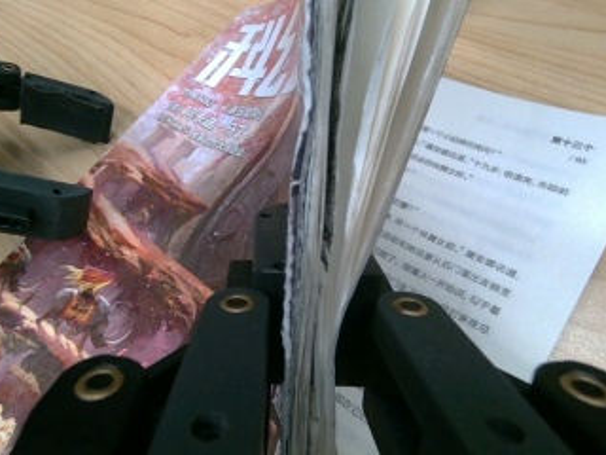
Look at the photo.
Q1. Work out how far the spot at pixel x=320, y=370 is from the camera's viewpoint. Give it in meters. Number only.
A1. 0.076

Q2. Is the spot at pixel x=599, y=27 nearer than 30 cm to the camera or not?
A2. Yes.

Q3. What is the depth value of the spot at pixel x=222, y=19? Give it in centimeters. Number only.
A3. 22.6

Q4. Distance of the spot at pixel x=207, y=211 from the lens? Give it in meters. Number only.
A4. 0.162

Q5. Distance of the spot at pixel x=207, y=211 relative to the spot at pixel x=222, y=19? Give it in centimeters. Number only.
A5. 12.7

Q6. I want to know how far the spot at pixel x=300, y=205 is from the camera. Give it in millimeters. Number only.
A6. 70

